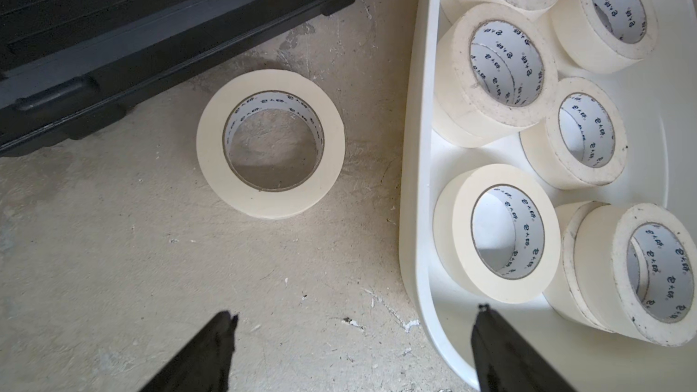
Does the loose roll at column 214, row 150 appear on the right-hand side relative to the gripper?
no
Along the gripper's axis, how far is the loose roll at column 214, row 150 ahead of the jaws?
15.1 cm
